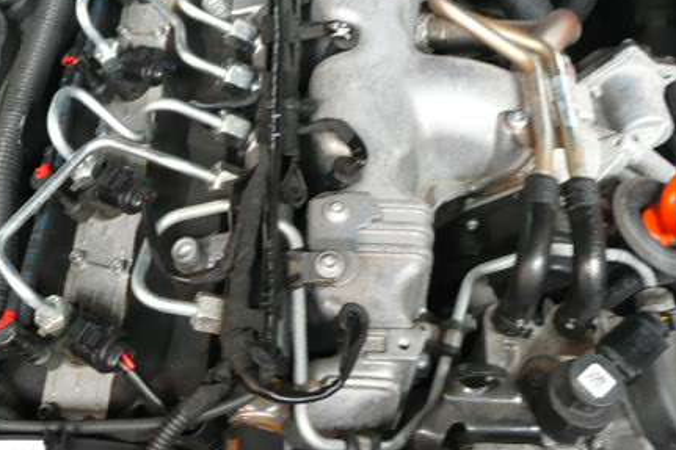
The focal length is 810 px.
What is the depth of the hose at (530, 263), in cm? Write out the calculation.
Edges: (548, 174), (512, 334)
Physical size ~ 9.5 cm
Size in the image = sqrt((548 - 512)**2 + (334 - 174)**2) = 164 px
Distance = focal length * physical size / size in the image = 810 * 9.5 / 164 = 46.9 cm
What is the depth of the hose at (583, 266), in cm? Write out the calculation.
Edges: (587, 178), (578, 336)
Physical size ~ 7.9 cm
Size in the image = sqrt((587 - 578)**2 + (336 - 178)**2) = 158 px
Distance = focal length * physical size / size in the image = 810 * 7.9 / 158 = 40.5 cm
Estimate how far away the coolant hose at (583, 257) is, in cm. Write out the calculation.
Edges: (586, 177), (578, 335)
Physical size ~ 7.9 cm
Size in the image = sqrt((586 - 578)**2 + (335 - 177)**2) = 158 px
Distance = focal length * physical size / size in the image = 810 * 7.9 / 158 = 40.5 cm
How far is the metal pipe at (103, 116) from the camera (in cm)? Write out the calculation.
Edges: (68, 85), (143, 143)
Physical size ~ 5.4 cm
Size in the image = sqrt((143 - 68)**2 + (143 - 85)**2) = 95 px
Distance = focal length * physical size / size in the image = 810 * 5.4 / 95 = 46.0 cm
